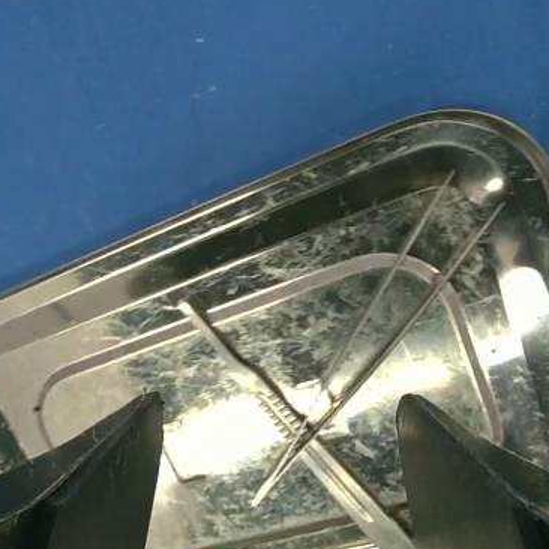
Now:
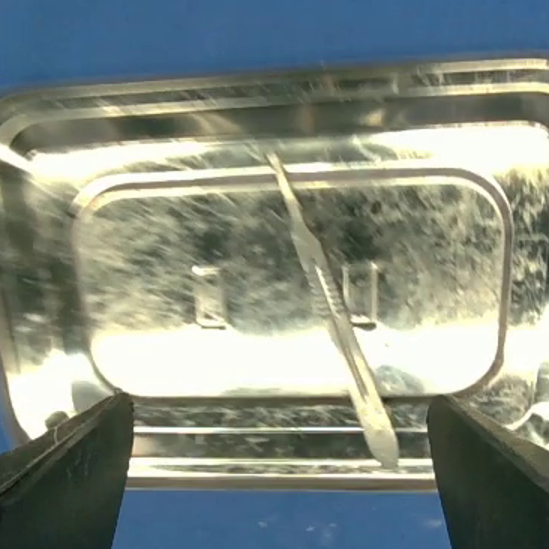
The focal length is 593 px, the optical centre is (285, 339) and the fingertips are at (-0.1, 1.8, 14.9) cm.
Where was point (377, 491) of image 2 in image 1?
out of view
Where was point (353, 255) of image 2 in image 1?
[298, 375]
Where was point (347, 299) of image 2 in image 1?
[308, 420]
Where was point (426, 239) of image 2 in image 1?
[366, 337]
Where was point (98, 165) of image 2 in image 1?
[38, 359]
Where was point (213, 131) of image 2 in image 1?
[124, 297]
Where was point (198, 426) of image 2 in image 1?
out of view
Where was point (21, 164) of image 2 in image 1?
out of view
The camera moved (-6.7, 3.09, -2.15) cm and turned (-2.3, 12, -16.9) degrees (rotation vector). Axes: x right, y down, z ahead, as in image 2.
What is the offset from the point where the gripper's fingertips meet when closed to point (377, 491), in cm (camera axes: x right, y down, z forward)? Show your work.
Same point in image 1: out of view, so can't triangulate
Depth: about 25.6 cm
Right of the camera = (x - centre x) * depth / focal length = (377 - 285) * 25.6 / 593 = 4.0 cm
Down from the camera = (y - centre y) * depth / focal length = (491 - 339) * 25.6 / 593 = 6.6 cm
Offset = (right, down, depth) - fingertips = (4.0, 6.6, 25.6) - (-0.1, 1.8, 14.9) = (4.1, 4.8, 10.7) cm
If I closed now, would that point be between the fingertips? no
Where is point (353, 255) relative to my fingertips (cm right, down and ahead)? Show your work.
Same point in image 1: (298, 375)
Lens distortion: small
Without the rotation = (298, 375) rotated by (2.3, -12, 16.9) degrees = (167, 336)
Shift in x = 167 - 353 = -186 px
Pixels from centre = 167 - 285 = -118 px
Depth = (focal length * move right - pixels from centre * move ahead) / shift = (593 * (-6.7) - (-118) * (-2.15)) / (-186) = (-3973.1 - 253.7) / (-186) = -4226.8 / (-186) = 22.7 cm
Right of the camera = (x - centre x) * depth / focal length = (353 - 285) * 22.7 / 593 = 2.6 cm
Down from the camera = (y - centre y) * depth / focal length = (255 - 339) * 22.7 / 593 = -3.2 cm
Offset = (right, down, depth) - fingertips = (2.6, -3.2, 22.7) - (-0.1, 1.8, 14.9) = (2.7, -5.0, 7.8) cm
If I closed now, would that point be between the fingertips? no
